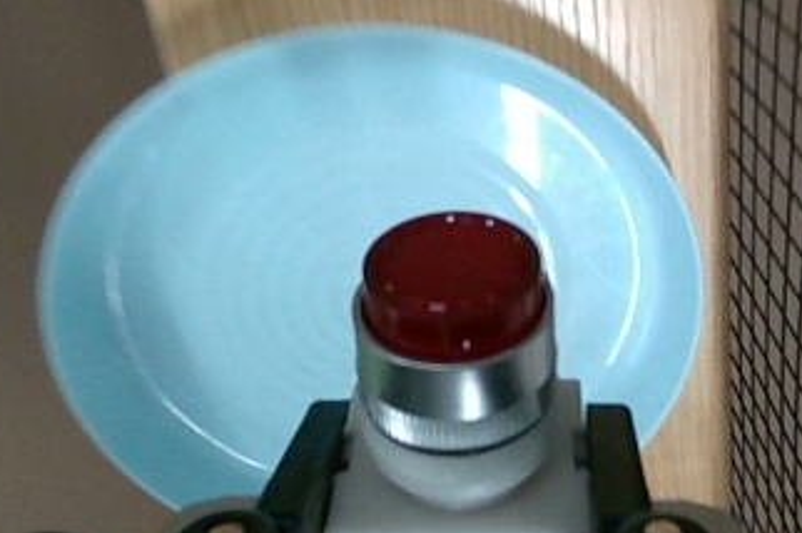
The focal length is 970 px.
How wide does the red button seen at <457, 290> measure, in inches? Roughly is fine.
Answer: 1 in.
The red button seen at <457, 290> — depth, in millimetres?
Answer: 119 mm.
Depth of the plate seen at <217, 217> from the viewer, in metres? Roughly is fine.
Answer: 0.27 m.
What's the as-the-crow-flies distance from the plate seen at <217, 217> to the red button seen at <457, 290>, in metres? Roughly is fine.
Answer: 0.17 m.
